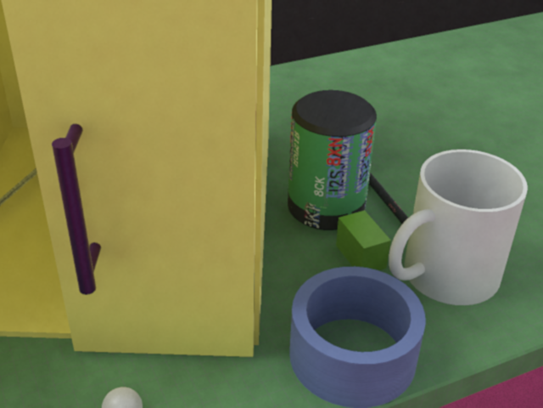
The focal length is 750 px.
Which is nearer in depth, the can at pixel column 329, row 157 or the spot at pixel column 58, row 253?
the spot at pixel column 58, row 253
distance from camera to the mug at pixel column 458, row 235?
about 58 centimetres
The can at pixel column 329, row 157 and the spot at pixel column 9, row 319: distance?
about 29 centimetres
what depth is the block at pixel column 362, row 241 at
about 63 centimetres
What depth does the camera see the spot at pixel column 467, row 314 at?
about 61 centimetres
